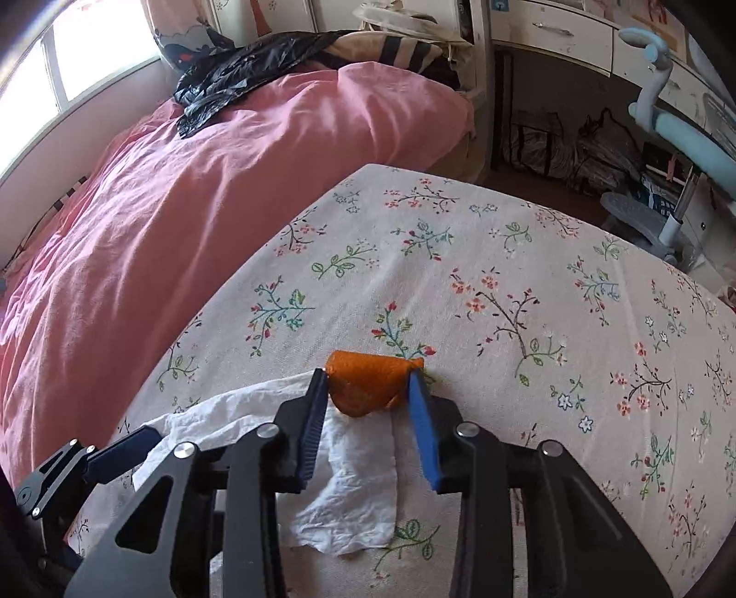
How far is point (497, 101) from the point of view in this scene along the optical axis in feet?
2.620

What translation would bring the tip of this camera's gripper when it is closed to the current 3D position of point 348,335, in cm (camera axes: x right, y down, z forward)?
(-1.2, -2.2, 2.6)

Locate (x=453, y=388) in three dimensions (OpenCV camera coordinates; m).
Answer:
(0.042, 0.039, 0.130)

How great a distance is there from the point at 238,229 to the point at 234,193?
0.038 metres

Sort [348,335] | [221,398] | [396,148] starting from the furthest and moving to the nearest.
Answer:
[396,148] > [348,335] > [221,398]

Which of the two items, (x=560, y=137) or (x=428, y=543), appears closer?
(x=428, y=543)

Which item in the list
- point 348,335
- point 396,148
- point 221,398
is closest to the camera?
point 221,398

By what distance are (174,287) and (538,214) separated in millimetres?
301

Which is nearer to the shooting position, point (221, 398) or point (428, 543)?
point (428, 543)

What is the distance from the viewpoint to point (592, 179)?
83.5 cm

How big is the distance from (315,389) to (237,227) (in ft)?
0.575

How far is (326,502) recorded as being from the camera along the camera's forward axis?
0.105 m

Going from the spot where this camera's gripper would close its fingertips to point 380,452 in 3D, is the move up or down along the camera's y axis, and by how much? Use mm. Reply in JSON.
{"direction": "down", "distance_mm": 28}

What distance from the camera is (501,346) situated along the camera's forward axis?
0.455 feet

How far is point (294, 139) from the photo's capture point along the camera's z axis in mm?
258

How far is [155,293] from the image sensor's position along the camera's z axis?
0.176 metres

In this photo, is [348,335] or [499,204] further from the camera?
[499,204]

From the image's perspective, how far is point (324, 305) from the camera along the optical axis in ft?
0.554

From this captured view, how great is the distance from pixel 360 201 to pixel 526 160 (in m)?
1.167

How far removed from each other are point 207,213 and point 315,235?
4.07 inches

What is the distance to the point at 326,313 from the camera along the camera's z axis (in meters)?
0.166

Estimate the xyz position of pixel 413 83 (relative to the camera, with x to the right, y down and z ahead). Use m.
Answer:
(0.079, -0.389, 0.368)

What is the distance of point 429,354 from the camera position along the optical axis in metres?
0.143

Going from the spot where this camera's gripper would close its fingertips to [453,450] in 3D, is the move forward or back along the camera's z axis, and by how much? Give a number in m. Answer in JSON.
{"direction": "back", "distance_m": 0.056}

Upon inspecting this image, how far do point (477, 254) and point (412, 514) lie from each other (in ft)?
0.519

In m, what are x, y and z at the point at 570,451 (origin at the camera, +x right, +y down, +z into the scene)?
(0.099, 0.070, 0.099)

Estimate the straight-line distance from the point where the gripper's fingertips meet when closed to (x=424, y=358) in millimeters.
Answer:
33
